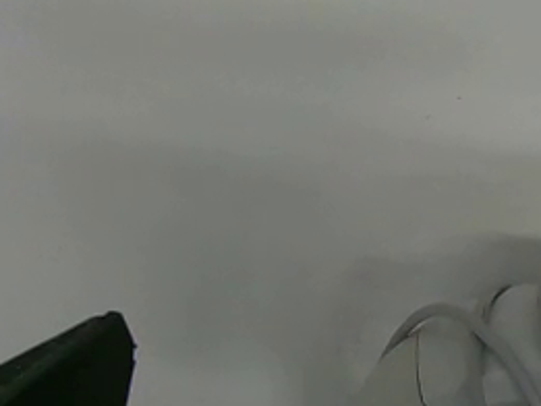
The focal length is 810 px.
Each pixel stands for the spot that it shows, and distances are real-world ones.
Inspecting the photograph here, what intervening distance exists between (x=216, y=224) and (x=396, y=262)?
0.073 m

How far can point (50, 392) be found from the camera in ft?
0.395

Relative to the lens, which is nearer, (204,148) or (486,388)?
(486,388)

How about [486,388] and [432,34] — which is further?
[432,34]

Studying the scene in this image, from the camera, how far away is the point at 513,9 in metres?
0.274

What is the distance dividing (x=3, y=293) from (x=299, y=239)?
0.448 feet

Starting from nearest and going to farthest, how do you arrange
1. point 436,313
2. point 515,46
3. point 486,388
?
point 486,388 < point 436,313 < point 515,46

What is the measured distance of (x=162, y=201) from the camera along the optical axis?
333 millimetres

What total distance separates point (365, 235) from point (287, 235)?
0.031 metres

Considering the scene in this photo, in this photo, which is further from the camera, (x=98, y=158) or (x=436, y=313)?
(x=98, y=158)

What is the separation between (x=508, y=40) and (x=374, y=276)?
0.099 metres

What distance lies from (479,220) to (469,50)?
0.060 metres

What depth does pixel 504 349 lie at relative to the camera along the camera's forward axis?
0.213 metres

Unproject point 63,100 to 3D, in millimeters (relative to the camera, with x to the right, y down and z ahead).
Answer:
(-82, -41, 344)

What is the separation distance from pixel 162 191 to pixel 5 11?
99 mm

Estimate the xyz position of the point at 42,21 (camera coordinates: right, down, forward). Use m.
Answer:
(-0.089, -0.072, 0.344)

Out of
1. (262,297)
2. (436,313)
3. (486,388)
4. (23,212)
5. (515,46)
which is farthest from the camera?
(23,212)

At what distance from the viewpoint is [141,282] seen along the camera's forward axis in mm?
340

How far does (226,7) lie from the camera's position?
31.4cm

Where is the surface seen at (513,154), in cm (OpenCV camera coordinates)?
(8.6, -1.7, 27.9)

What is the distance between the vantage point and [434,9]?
28.4cm

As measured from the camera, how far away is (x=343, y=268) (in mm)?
307

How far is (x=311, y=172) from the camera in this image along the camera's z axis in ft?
1.010
